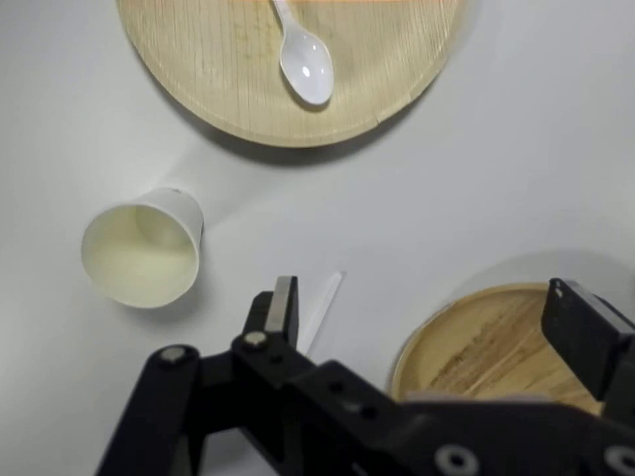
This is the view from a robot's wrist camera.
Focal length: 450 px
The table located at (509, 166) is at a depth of 0.40 m.
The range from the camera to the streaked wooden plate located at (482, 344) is 0.46 m.
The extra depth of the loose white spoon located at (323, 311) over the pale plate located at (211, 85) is 0.09 m.
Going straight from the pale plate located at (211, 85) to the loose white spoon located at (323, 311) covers 0.22 m.
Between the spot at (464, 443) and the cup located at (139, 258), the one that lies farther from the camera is the cup located at (139, 258).
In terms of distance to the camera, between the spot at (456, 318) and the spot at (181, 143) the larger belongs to the spot at (456, 318).
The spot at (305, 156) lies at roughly 0.38 m from the camera.
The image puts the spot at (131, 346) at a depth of 0.43 m.
